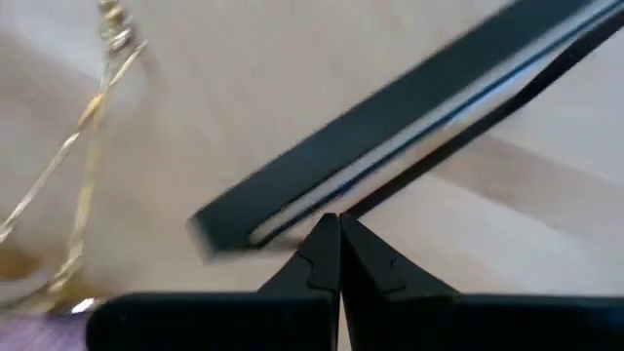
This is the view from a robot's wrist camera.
What depth does the camera see the spot at [28, 235] at, in inches? A rough figure will do.

I'd say 11 inches.

Work out how far the spot at [45, 151] is from the camera's viewpoint. Answer in inches. A rough figure will do.

About 11 inches.

whether the spot at [602, 108] is farther from the viewer than the spot at [179, 19]
Reply YES or NO.

NO.

Distance between the spot at [602, 108] and the spot at [45, 151] please
Answer in inches. A rough figure will do.

My estimate is 18 inches.

